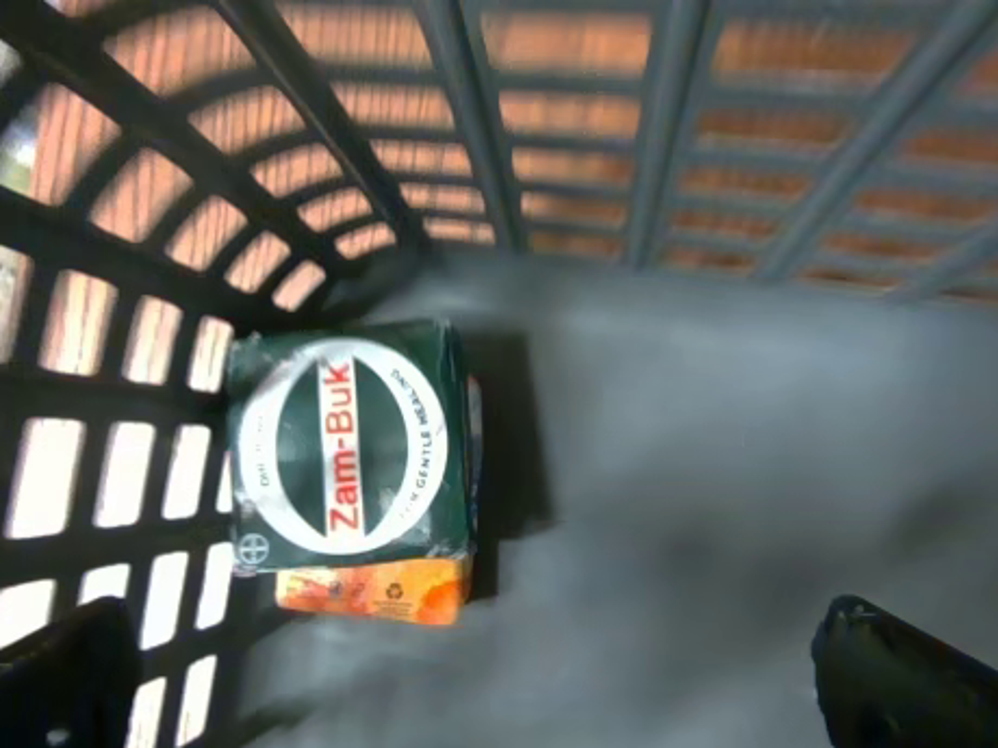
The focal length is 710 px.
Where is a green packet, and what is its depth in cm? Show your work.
Pixel: (350, 397)
Opposite edges: (340, 330), (358, 563)
Apparent size = √((358 − 340)² + (563 − 330)²) = 234 px
Real size ≈ 6.2 cm
Depth = focal length × real size / apparent size = 710 × 6.2 / 234 = 18.8 cm
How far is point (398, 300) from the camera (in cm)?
23.3
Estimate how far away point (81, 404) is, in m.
0.153
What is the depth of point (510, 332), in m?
0.226
